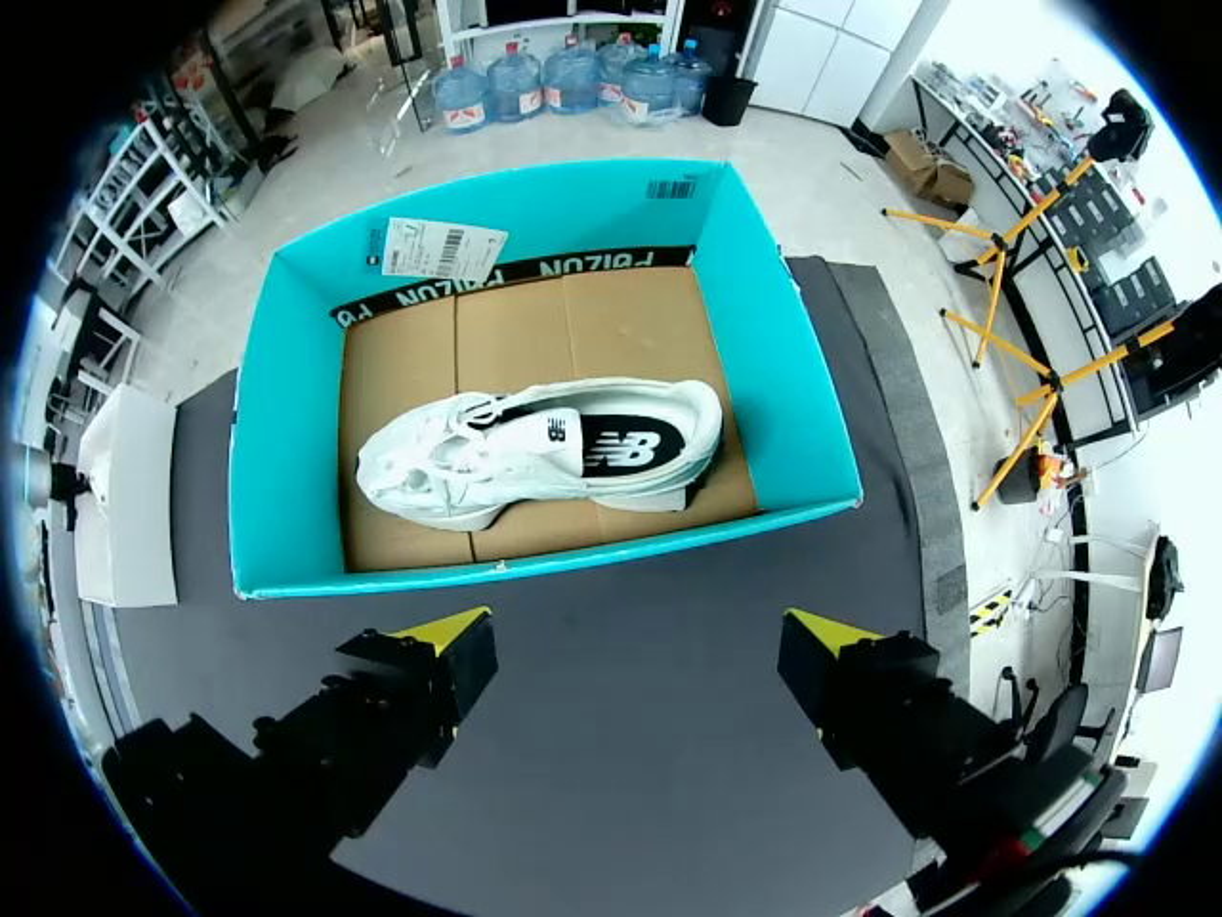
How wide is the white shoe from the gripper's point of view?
77 millimeters.
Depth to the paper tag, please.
275 millimeters.
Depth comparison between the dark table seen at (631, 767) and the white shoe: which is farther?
The dark table.
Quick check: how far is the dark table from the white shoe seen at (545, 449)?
295 millimeters.
